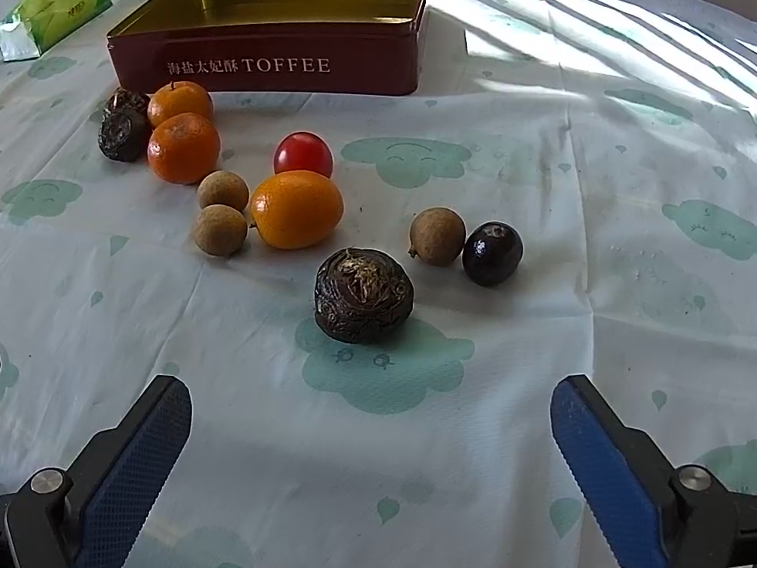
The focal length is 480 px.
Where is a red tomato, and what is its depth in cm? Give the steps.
Position in the image: (299, 150)
Edges: (275, 151), (331, 155)
Apparent span = sqrt((331 - 275)^2 + (155 - 151)^2) = 56 px
Real span: about 2.7 cm
Depth = focal length * real span / apparent span = 480 * 2.7 / 56 = 23.1 cm
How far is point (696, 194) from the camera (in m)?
0.238
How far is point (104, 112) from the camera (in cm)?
28.5
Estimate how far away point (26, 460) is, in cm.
14.6
